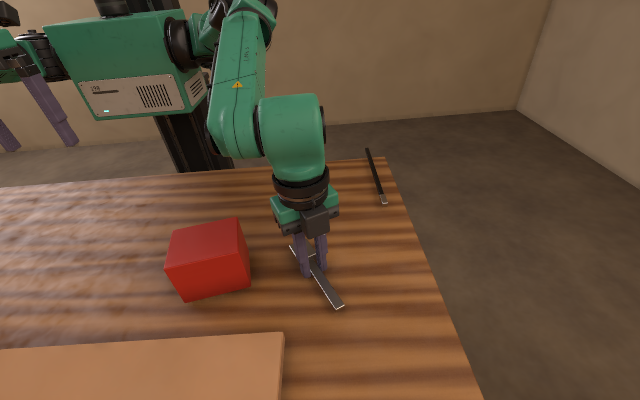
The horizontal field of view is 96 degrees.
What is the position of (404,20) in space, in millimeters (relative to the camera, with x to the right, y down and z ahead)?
(636, -1352, 2188)

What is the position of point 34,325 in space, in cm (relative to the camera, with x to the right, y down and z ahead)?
(-41.7, 18.3, 42.5)

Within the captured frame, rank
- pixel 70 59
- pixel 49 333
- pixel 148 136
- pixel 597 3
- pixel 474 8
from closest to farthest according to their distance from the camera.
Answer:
pixel 49 333 → pixel 70 59 → pixel 597 3 → pixel 474 8 → pixel 148 136

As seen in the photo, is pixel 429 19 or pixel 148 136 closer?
pixel 429 19

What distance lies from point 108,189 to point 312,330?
24.95 inches

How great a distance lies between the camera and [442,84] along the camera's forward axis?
2.480m

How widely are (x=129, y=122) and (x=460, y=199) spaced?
2.788 metres

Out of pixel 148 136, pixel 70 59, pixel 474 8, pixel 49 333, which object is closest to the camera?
pixel 49 333

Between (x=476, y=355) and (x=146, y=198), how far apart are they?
114.6 centimetres

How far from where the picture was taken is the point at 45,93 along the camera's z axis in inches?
15.28

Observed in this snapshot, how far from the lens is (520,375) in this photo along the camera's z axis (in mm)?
957

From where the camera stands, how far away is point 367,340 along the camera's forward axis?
369 millimetres

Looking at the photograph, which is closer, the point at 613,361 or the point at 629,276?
the point at 613,361

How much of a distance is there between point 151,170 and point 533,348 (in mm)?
2523

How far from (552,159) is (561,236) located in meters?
0.795

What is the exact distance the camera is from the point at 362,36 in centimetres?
224.6

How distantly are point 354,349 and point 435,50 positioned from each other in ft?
8.364

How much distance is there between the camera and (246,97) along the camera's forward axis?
309 millimetres

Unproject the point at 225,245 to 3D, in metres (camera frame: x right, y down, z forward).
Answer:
(-0.134, 0.064, 0.411)

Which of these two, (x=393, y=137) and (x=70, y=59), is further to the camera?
(x=393, y=137)

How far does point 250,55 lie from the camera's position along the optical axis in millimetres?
345

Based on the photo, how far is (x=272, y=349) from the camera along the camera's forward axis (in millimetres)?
352

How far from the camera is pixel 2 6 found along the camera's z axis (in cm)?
39.0
